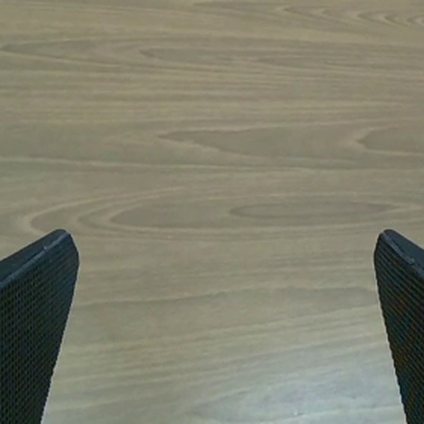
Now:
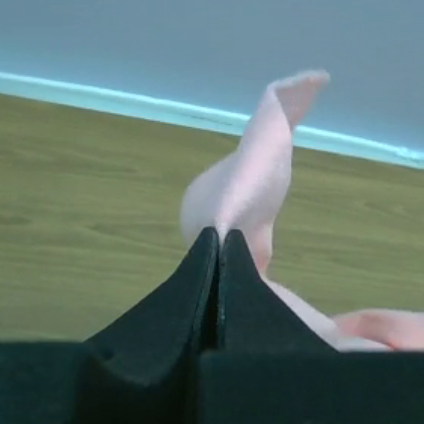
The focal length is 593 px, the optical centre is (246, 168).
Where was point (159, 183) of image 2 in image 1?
[68, 1]
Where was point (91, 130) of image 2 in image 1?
out of view
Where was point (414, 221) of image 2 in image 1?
[334, 22]
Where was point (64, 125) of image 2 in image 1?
out of view
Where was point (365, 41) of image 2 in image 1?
out of view
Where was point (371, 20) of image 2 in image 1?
out of view
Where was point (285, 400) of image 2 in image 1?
on the gripper
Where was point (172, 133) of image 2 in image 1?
out of view
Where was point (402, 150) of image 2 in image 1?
out of view
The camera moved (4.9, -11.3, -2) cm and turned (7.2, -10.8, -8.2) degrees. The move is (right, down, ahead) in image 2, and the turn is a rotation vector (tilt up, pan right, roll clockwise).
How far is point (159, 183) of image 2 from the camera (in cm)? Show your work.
Same point in image 1: (68, 1)
Lens distortion: small
With the camera's turn undone = (68, 1) rotated by (-7.2, 10.8, 8.2) degrees = (206, 69)
Shift in y = 69 - 183 = -114 px
Pixels from centre = 69 - 168 = -99 px
Depth = (focal length · move down - pixels from centre · move ahead) / shift = (593 · (-11.3) - (-99) · (-2)) / (-114) = (-6700.9 - 198) / (-114) = -6898.9 / (-114) = 60.5 cm
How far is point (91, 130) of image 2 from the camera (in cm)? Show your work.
Same point in image 1: out of view, so can't triangulate
Depth ≈ 62.5 cm
